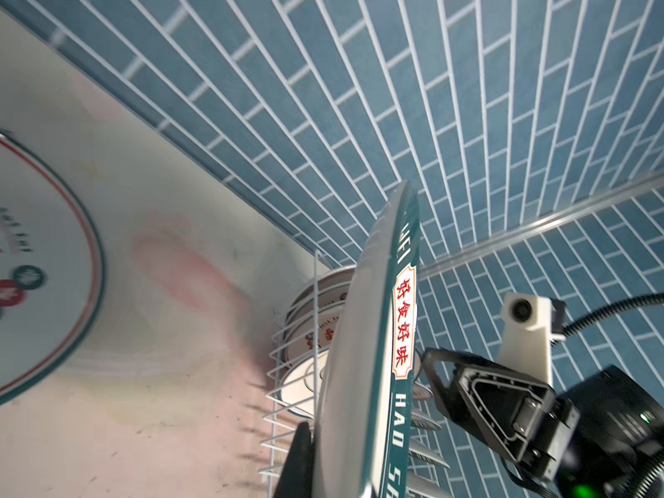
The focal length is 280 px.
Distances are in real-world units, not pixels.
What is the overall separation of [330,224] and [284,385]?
404mm

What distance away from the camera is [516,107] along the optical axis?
0.510 metres

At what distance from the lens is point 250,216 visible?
506mm

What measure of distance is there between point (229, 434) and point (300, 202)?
0.412 metres

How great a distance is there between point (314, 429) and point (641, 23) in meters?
0.661

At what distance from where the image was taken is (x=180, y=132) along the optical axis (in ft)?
1.401

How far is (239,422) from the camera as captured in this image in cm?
31.5

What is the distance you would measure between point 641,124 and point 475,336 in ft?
1.814

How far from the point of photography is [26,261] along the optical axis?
0.204m

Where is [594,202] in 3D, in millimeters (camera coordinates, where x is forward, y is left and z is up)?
(787, -703, 113)

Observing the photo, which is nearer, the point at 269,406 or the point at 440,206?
the point at 269,406

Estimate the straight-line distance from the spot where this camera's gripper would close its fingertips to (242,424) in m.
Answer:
0.287

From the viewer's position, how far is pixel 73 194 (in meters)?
0.250

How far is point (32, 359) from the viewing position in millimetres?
182

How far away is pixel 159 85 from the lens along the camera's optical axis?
0.373 meters

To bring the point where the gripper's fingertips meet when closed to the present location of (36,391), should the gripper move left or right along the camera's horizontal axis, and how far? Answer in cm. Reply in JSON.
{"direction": "left", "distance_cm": 20.3}

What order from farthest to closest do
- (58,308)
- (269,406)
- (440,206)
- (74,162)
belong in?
(440,206) > (269,406) > (74,162) > (58,308)

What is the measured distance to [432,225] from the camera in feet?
2.484

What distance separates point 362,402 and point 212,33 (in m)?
0.415

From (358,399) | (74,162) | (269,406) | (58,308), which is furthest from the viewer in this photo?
(269,406)

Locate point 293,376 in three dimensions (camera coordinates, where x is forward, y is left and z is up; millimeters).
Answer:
(329, 47, -146)

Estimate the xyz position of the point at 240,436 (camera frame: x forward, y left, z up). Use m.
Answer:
(0.308, 0.107, -0.206)

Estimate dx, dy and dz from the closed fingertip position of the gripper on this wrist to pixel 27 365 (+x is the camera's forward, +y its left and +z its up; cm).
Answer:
(8.9, 20.5, -1.6)

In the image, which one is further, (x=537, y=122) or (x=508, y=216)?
(x=508, y=216)

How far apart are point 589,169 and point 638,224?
0.669 ft

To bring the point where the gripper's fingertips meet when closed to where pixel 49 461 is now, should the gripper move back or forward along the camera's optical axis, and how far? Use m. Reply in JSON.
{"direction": "forward", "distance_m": 0.081}

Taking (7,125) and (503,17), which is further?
(503,17)
